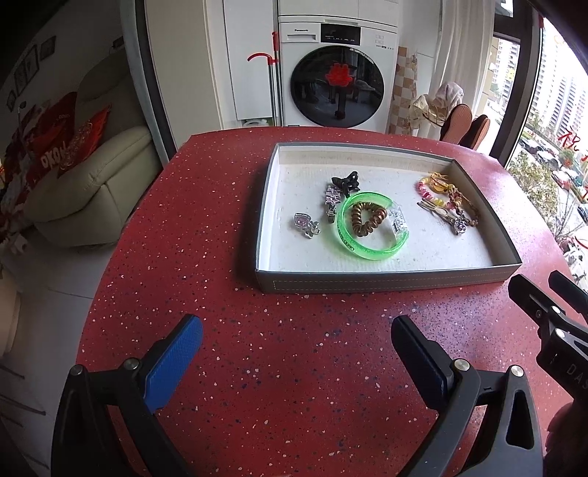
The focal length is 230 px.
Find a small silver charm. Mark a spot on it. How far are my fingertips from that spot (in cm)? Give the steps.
Where the fingertips would meet: pixel (296, 309), depth ~ 13.1 cm
Small silver charm: pixel (303, 221), depth ~ 23.1 cm
Forward = object depth - fingertip depth = 23.1 - 13.1 = 10.0 cm
Right of the fingertips ~ 0.7 cm
Down from the fingertips ~ -6.5 cm
Straight-line distance = sqrt(forward**2 + right**2 + down**2) = sqrt(10.0**2 + 0.7**2 + (-6.5)**2) = 11.9 cm
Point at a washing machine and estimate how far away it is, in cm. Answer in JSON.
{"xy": [337, 70], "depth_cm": 83.8}
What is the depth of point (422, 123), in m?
0.837
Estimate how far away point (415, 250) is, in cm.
21.2
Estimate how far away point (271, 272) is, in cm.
16.3
